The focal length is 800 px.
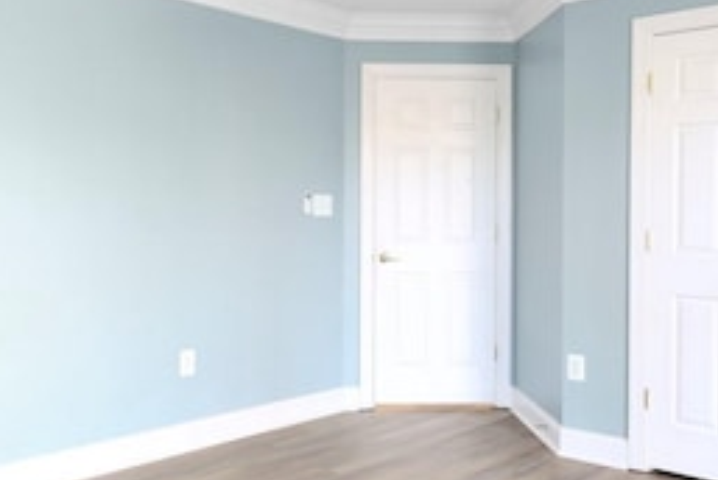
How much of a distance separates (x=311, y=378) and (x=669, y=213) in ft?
7.27

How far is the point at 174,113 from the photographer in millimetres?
4046

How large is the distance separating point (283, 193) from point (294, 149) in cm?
28

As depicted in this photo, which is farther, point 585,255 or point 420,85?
point 420,85

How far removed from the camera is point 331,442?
14.1 ft

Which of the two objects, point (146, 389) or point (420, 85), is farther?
point (420, 85)

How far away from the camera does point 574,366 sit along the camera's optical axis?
4.12 metres

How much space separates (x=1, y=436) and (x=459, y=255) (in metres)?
2.76

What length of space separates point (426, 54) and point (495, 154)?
0.76 meters

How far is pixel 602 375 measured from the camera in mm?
4025

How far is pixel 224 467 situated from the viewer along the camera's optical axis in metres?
3.87

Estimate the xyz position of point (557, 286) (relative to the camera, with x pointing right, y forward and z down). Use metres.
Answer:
(1.04, 4.27, 0.24)

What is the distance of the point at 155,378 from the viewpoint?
13.1ft

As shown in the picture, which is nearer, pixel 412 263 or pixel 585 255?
pixel 585 255

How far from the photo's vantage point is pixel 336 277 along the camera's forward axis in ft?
16.2

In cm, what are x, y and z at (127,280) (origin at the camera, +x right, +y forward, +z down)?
(-113, 387, 19)

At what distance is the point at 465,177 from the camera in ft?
16.3

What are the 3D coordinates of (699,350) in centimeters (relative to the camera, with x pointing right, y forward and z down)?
(155, 372, 50)

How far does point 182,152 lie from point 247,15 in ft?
2.92

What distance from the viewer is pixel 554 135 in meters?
4.28

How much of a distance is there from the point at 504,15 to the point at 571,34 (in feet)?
3.03
